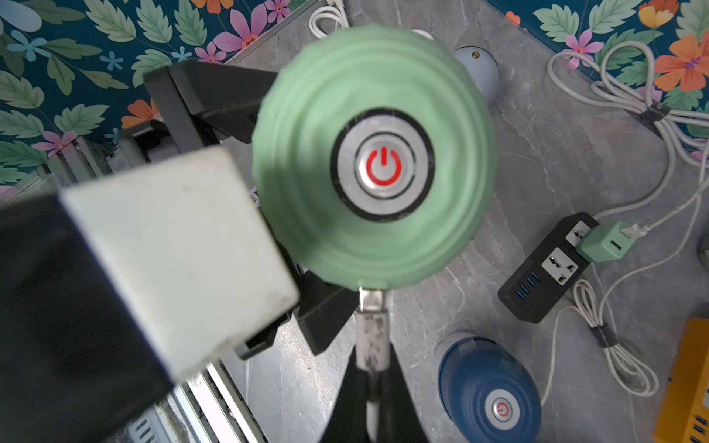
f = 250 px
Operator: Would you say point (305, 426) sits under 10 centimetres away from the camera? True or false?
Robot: False.
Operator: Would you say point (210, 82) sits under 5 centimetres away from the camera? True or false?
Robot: False.
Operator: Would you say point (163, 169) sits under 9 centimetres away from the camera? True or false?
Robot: True.
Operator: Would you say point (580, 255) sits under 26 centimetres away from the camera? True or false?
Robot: False.
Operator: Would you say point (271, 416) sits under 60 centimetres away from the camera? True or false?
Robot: True.
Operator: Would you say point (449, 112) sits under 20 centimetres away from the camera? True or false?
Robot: True.
